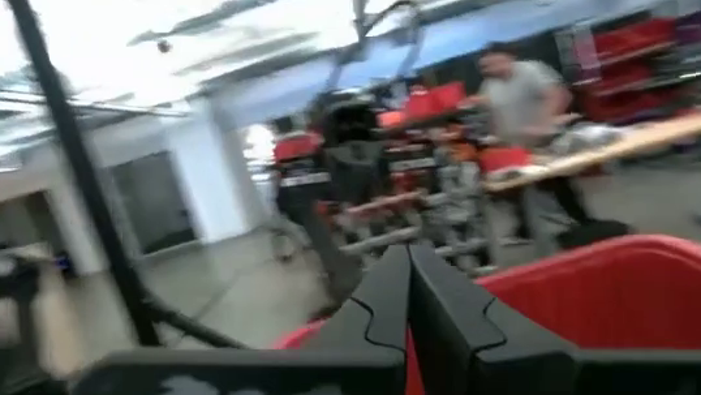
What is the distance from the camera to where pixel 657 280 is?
1.346 ft

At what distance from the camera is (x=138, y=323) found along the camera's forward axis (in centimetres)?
70.5

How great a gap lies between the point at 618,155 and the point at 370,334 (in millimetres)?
2444

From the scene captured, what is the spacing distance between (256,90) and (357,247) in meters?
3.627

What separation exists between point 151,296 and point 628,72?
462.1 cm

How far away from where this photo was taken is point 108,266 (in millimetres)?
691

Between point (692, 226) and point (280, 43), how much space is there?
4170 millimetres

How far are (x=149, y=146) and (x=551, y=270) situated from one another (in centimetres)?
567.0

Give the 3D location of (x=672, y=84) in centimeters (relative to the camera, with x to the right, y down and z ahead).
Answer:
(291.9, -102.5, 365.2)

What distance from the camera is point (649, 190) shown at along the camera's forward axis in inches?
134.90

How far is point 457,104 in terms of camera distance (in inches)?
84.44

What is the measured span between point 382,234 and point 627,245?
1.838m

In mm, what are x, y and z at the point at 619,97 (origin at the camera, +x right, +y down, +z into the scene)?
(2573, -958, 3886)

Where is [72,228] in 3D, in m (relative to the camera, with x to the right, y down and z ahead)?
(-3.288, 0.369, 5.037)

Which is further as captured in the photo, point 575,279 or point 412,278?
point 575,279

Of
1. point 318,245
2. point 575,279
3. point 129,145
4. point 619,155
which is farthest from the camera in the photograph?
point 129,145

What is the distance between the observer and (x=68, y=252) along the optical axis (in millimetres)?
5068

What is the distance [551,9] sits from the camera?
456.4 centimetres

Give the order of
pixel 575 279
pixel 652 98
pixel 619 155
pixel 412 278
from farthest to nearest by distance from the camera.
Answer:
1. pixel 652 98
2. pixel 619 155
3. pixel 575 279
4. pixel 412 278

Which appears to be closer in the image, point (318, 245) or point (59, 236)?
point (318, 245)

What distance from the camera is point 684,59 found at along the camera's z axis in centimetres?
362.5

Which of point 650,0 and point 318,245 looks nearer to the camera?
point 318,245

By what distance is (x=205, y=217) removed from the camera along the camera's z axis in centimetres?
550.9
